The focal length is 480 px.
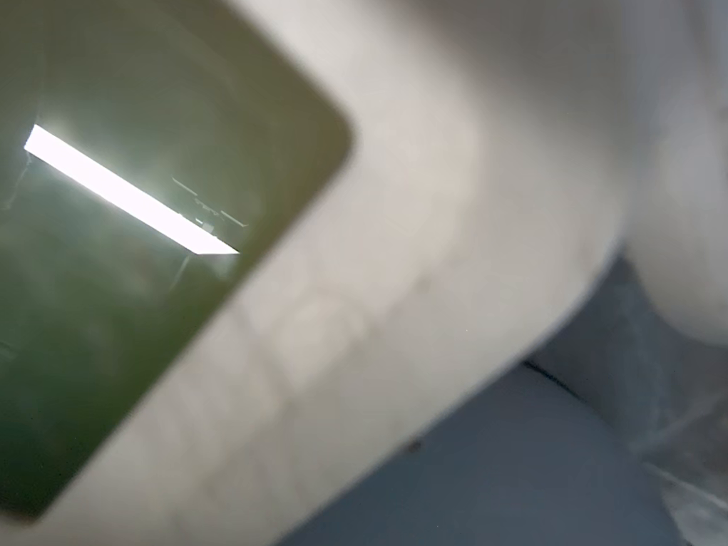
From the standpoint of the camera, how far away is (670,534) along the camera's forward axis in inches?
2.64

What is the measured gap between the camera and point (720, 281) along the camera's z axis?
4.6 centimetres

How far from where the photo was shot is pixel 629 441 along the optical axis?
0.303ft

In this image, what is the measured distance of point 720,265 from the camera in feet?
0.15

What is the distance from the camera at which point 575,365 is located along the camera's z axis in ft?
0.28

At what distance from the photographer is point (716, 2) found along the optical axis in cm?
3.5
